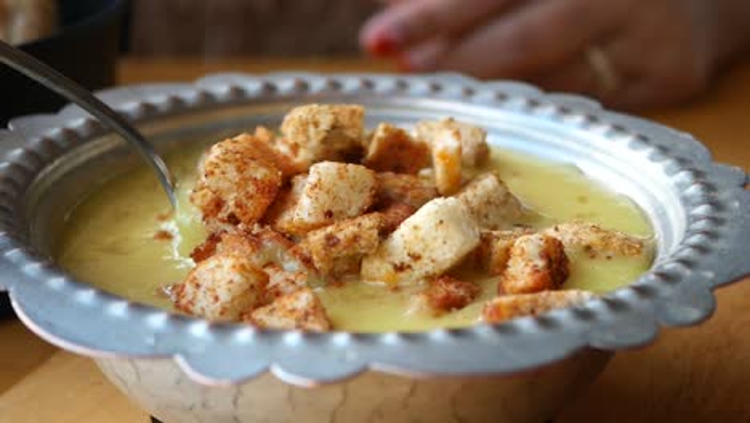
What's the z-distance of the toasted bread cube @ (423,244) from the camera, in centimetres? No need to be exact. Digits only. 34
